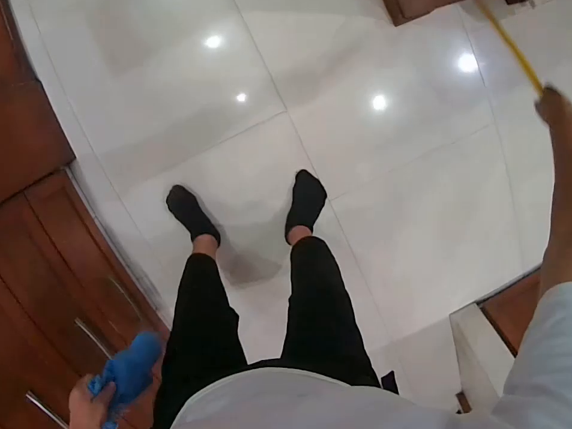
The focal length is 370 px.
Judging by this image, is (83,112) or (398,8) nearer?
(398,8)

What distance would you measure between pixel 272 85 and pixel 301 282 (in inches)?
21.17

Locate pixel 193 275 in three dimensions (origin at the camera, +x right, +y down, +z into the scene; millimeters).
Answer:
(-230, 155, 902)

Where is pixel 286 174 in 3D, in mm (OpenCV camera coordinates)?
(1, -116, 1074)

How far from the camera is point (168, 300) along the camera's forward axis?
1241 mm

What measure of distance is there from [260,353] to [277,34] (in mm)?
1122

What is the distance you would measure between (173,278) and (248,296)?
10.36 inches

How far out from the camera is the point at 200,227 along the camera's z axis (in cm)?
110.9

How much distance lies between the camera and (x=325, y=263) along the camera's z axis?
0.91 meters

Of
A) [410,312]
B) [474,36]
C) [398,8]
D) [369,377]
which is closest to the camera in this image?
[369,377]

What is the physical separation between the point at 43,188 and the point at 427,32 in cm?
121.2

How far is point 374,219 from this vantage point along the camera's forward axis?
1162 mm

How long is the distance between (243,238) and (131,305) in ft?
1.36

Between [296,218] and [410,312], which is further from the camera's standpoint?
[410,312]

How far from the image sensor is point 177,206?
1092 millimetres

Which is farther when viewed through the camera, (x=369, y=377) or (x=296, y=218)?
(x=296, y=218)

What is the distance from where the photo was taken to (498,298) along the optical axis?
1.28 m

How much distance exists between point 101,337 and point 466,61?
131.7 centimetres

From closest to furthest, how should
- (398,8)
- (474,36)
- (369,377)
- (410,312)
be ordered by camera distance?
1. (369,377)
2. (398,8)
3. (474,36)
4. (410,312)

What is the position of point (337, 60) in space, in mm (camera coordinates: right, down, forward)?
(145, -425, 962)

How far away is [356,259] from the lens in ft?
4.02

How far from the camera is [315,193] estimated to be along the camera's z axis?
1.10m

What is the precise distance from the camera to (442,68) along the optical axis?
962 mm
